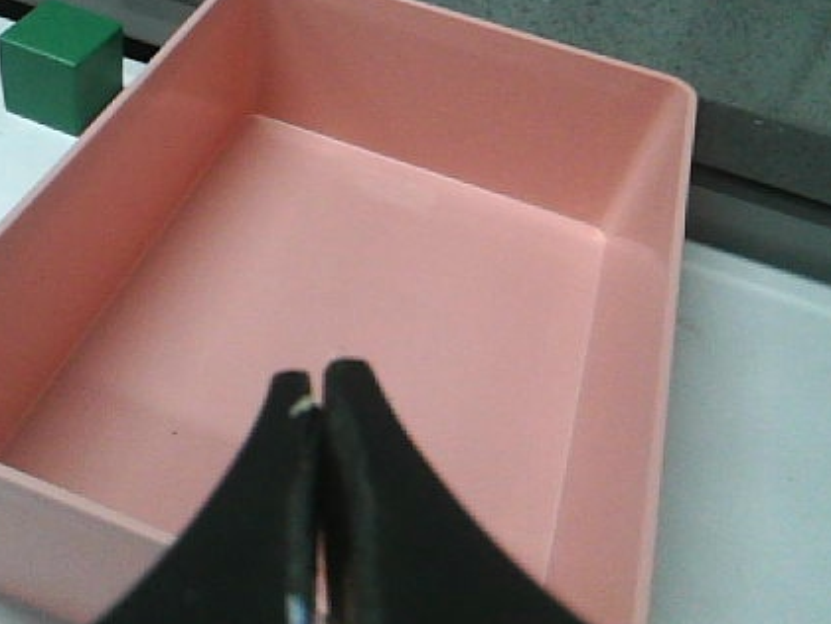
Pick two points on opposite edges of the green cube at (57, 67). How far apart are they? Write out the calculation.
Actual size ~ 6.5 cm
Edge pixels: (40, 121), (77, 8)
Apparent size = sqrt((77 - 40)**2 + (121 - 8)**2) = 119 px
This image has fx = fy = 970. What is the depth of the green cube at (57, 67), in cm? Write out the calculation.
Depth = focal length * actual size / apparent size = 970 * 6.5 / 119 = 53.0 cm
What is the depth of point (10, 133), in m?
0.53
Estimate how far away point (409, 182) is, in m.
0.54
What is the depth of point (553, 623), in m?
0.07
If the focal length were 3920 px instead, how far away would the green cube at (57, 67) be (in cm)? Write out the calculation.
Depth = focal length * actual size / apparent size = 3920 * 6.5 / 119 = 214.1 cm
